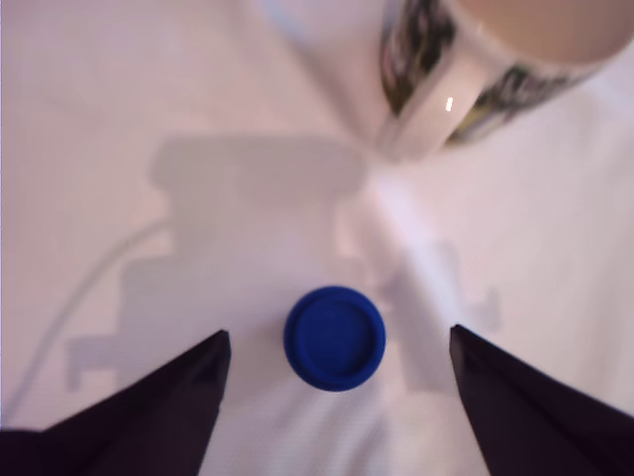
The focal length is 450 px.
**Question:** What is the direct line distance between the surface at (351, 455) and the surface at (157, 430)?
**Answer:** 13.6 centimeters

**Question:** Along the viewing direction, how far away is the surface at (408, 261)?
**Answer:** 23.2 centimeters

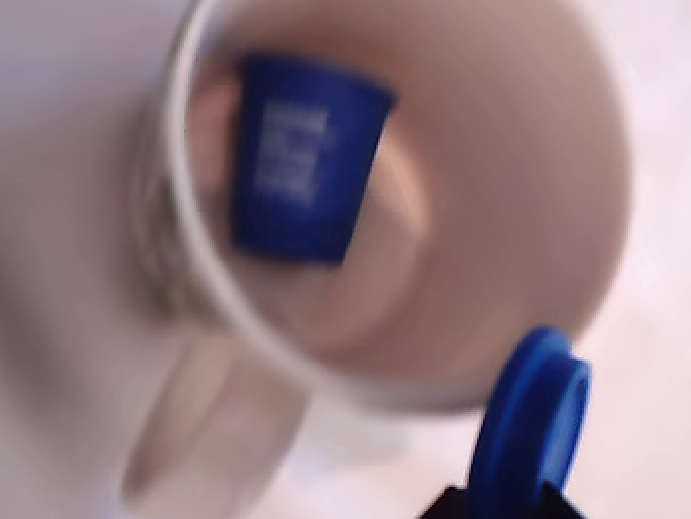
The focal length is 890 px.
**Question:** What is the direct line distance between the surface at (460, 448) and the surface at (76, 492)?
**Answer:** 10.5 centimeters

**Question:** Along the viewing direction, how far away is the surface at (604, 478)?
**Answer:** 27.7 centimeters

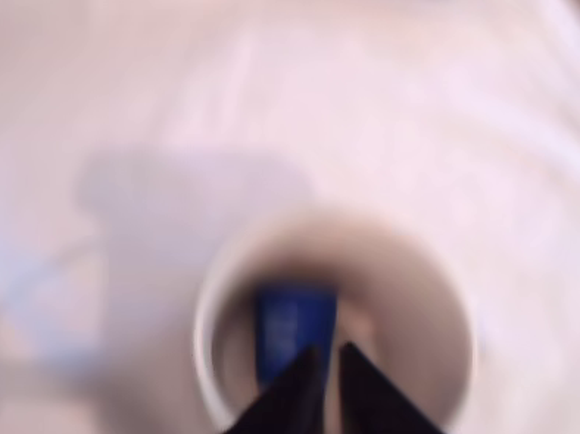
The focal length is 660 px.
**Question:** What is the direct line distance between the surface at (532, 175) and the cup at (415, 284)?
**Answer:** 14.7 centimeters

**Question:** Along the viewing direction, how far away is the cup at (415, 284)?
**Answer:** 25.5 centimeters

